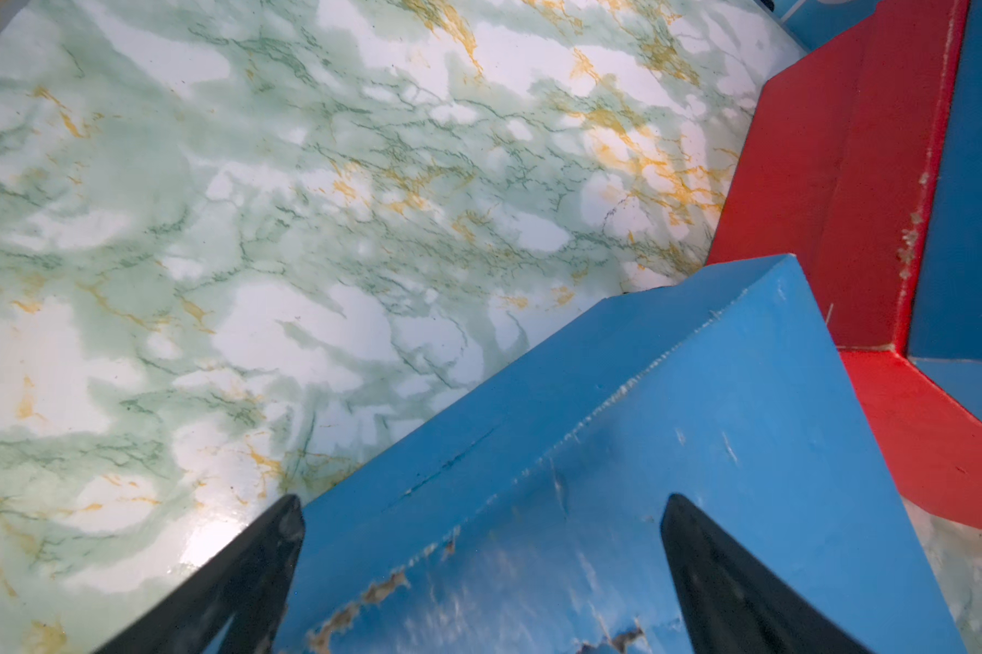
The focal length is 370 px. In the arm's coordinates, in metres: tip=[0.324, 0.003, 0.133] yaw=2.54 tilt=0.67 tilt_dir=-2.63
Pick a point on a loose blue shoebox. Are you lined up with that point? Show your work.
Loose blue shoebox: pixel (615, 482)
Where the gripper would land if it went straight down: (459, 494)
Offset right in the picture ≈ 0.050 m
Offset up in the picture ≈ 0.001 m
Picture right, in the arm's axes = (cos(yaw), sin(yaw)) = (cos(2.54), sin(2.54)) = (-0.824, 0.566)
Picture up, in the arm's axes = (-sin(yaw), cos(yaw)) = (-0.566, -0.824)
Move = offset right · picture right + offset up · picture up = 0.050 · (-0.824, 0.566) + 0.001 · (-0.566, -0.824) = (-0.042, 0.027) m
Target = tip + move = (0.324, 0.003) + (-0.042, 0.027) = (0.282, 0.030) m
Length of the move = √((-0.042)² + 0.027²) = 0.050 m
Lined up (within 0.02 m)? 0.050 ≥ 0.02, so no
